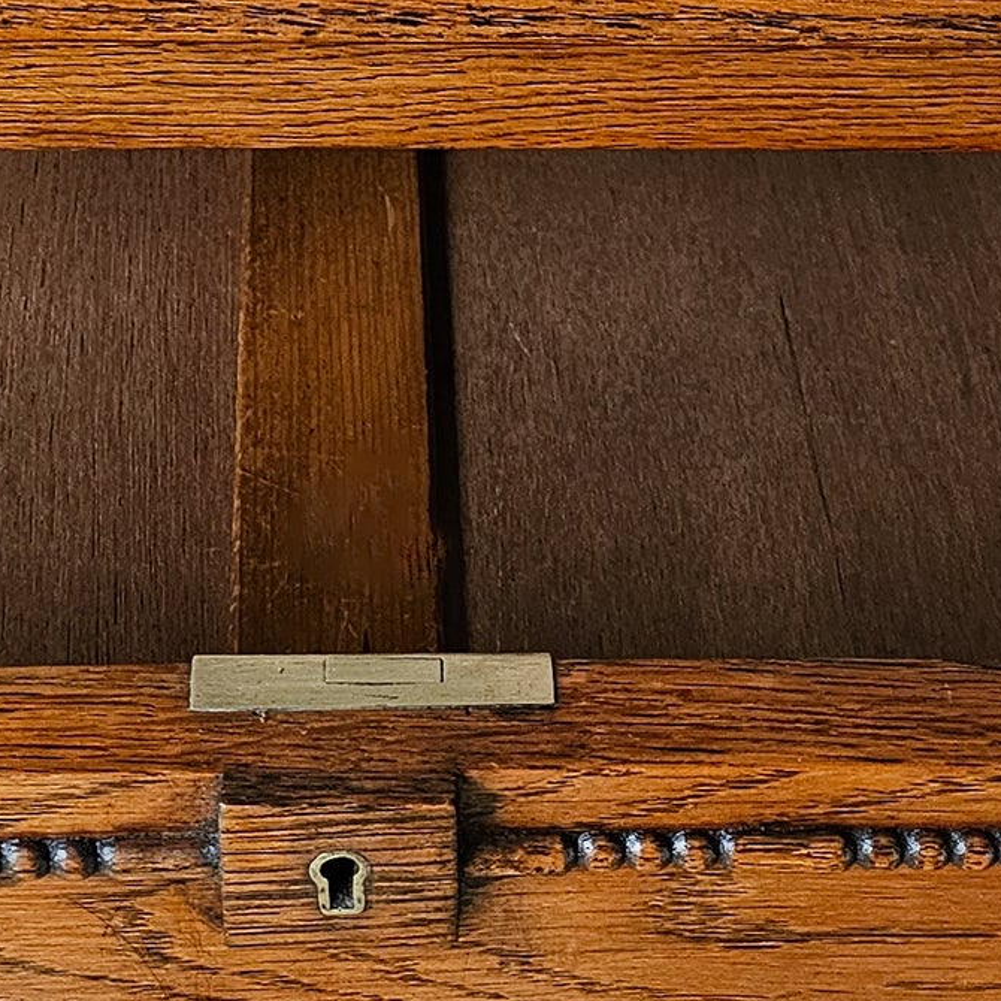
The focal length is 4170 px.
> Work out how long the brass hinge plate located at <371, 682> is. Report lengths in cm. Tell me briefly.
It measures roughly 7.0 cm.
